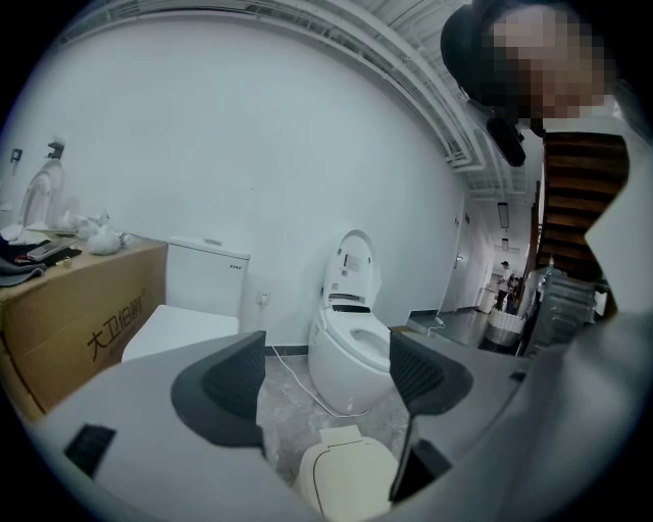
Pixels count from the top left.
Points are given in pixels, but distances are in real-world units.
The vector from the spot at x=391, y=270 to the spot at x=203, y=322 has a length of 137 cm.
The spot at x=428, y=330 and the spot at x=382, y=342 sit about 100 cm from each other.
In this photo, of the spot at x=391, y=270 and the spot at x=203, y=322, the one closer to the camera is the spot at x=203, y=322.
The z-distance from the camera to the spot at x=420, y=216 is 144 cm.
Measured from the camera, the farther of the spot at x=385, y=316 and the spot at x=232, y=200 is the spot at x=385, y=316.
